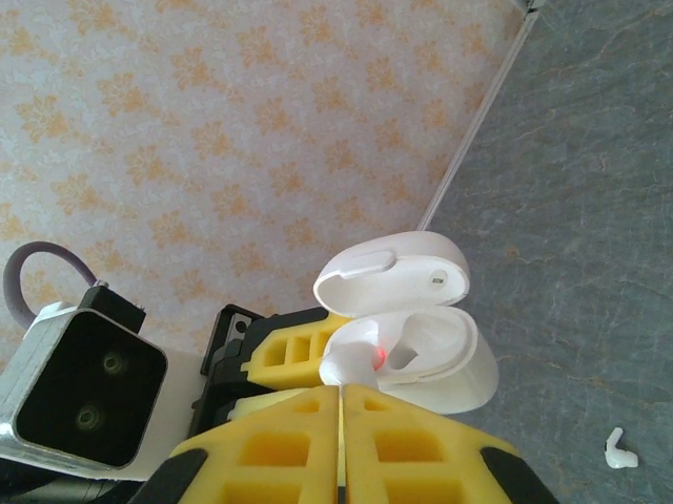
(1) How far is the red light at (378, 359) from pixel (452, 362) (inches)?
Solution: A straight line from the red light at (378, 359) to pixel (452, 362) would be 0.8 in long.
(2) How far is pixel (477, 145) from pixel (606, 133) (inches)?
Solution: A straight line from pixel (477, 145) to pixel (606, 133) would be 7.7 in long.
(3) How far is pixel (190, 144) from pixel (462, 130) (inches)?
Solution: A straight line from pixel (190, 144) to pixel (462, 130) would be 18.5 in long.
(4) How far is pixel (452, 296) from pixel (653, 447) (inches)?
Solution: A straight line from pixel (452, 296) to pixel (653, 447) would be 13.7 in long.
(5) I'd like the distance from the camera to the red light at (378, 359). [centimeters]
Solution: The red light at (378, 359) lies at roughly 10.8 cm from the camera.
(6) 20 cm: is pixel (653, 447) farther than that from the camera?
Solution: yep
